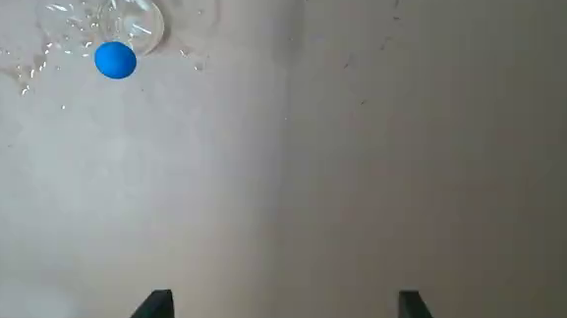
gripper advance to level with the blue bulb: 19.4 cm
the blue bulb vert. offset from the gripper axis, wrist cam: up 12.4 cm
left or right from the jaws to the blue bulb: left
